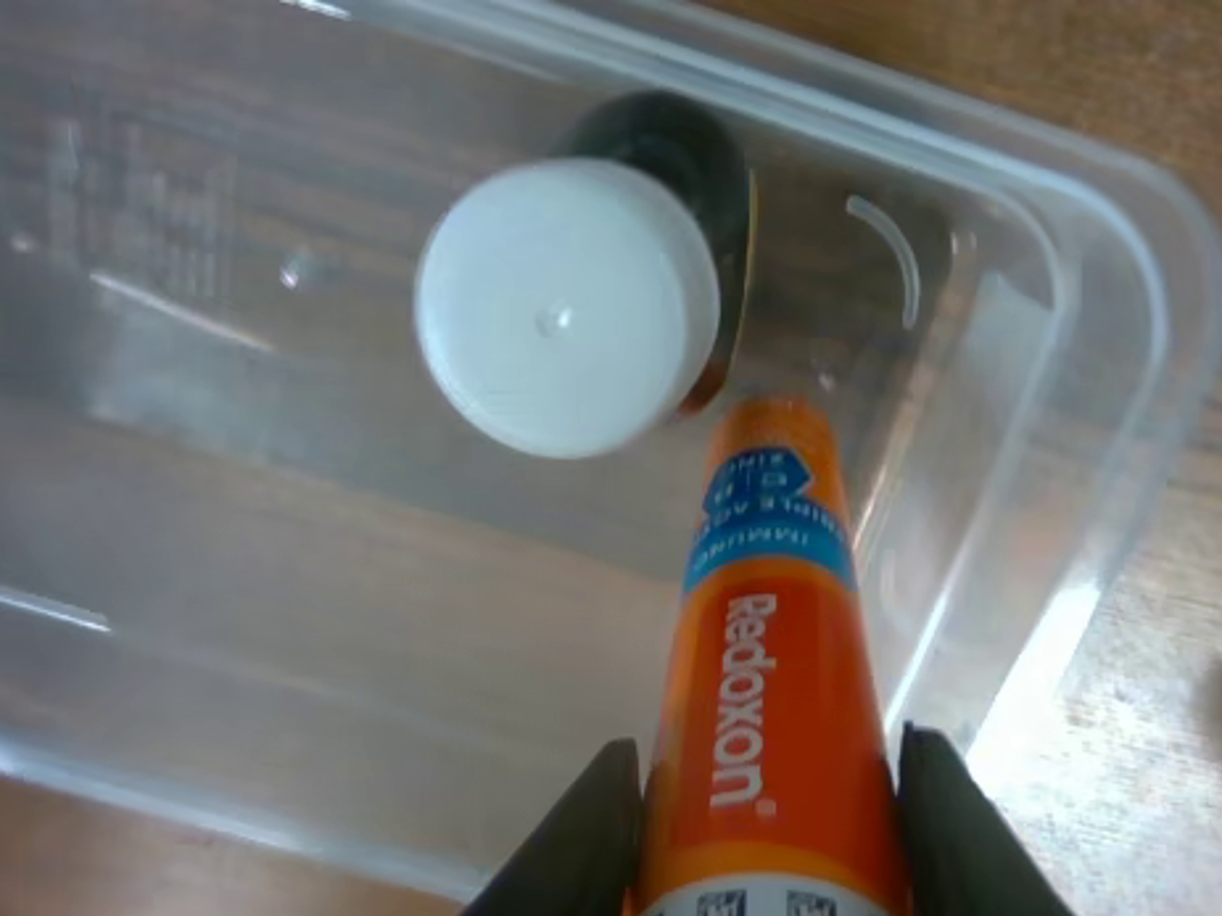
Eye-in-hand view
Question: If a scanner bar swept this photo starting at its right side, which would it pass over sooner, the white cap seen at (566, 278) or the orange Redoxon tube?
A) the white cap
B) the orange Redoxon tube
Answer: B)

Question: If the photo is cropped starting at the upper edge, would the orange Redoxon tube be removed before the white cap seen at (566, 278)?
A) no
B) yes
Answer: A)

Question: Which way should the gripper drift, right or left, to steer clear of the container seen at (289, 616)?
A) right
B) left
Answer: A)

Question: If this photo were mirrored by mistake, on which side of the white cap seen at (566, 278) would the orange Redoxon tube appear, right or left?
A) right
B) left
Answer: B)

